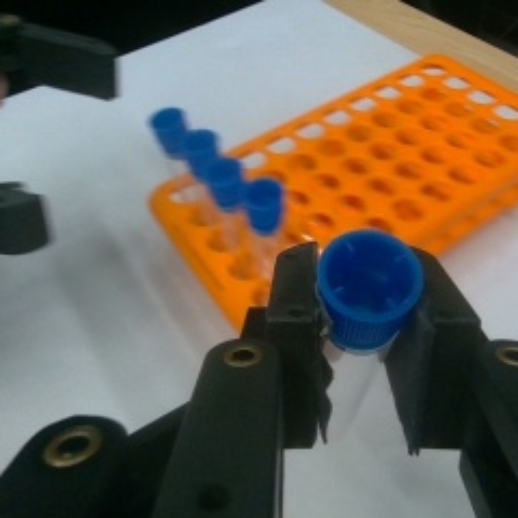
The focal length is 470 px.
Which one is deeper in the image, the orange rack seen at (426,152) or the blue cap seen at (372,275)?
Of the blue cap seen at (372,275) and the orange rack seen at (426,152), the more distant from the viewpoint is the orange rack.

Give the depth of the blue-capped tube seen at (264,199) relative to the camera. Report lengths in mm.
The blue-capped tube seen at (264,199) has a depth from the camera of 171 mm.

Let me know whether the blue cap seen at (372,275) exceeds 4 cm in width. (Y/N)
N.

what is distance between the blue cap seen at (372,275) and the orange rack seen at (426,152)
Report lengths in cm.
A straight line from the blue cap seen at (372,275) to the orange rack seen at (426,152) would be 21.9 cm long.

